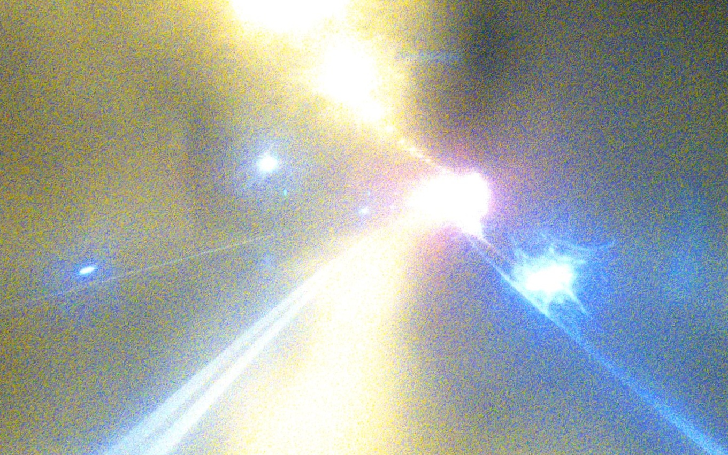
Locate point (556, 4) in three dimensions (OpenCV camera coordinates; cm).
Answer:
(359, -396, 1577)

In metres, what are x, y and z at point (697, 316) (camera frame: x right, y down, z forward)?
(3.78, 0.97, 9.62)

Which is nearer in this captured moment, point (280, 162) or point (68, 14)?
point (68, 14)

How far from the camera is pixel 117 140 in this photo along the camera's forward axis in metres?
20.1

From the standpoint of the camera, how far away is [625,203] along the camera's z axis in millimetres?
14612

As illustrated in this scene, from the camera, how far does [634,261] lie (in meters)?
13.4

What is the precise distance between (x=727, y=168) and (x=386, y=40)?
1250cm

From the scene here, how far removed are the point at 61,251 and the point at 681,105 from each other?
11.5m

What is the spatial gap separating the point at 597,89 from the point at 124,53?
33.7ft

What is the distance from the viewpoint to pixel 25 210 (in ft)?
50.9

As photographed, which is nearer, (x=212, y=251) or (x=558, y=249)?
(x=558, y=249)

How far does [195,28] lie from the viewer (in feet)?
59.5

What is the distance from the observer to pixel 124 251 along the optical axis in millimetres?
19959

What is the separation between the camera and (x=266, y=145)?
45.0 m

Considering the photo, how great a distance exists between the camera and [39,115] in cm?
1606

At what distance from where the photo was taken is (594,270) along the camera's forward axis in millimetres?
15364

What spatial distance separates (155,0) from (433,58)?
9.88 metres

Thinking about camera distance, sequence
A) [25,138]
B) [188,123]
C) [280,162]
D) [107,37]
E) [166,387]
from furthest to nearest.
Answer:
[280,162] > [188,123] > [107,37] > [25,138] > [166,387]

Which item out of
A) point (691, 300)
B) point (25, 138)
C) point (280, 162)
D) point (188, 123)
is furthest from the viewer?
point (280, 162)

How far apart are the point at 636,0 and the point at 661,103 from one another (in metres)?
1.50

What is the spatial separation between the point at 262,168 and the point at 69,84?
28.1m

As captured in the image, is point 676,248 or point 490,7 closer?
point 676,248

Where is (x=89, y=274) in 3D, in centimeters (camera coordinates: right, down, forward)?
(-459, 74, 1484)
